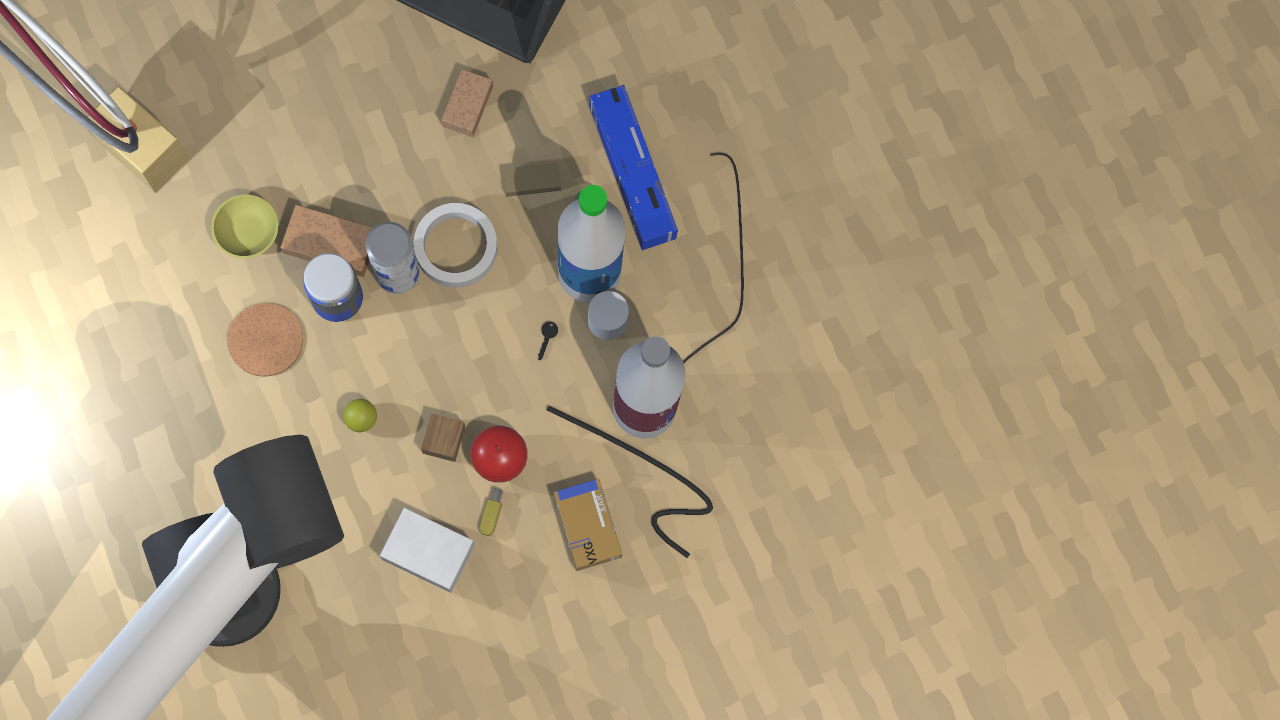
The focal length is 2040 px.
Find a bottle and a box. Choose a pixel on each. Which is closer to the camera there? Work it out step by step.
Bottle: pixel (590, 245), depth ≈ 226.3 cm
Box: pixel (467, 103), depth ≈ 249.0 cm
Depths: 226.3 < 249.0
Closer: bottle
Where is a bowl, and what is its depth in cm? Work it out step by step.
Location: (244, 226)
Edge pixels: (211, 227), (277, 227)
Size in the image = 277 - 211 = 66 px
Real size ≈ 7.8 cm
Depth = focal length × real size / size in the image = 2040 × 7.8 / 66 = 241.1 cm
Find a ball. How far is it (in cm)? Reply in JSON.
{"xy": [359, 415], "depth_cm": 238.6}
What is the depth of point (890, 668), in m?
2.383
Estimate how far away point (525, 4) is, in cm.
253.6
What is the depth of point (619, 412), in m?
2.366
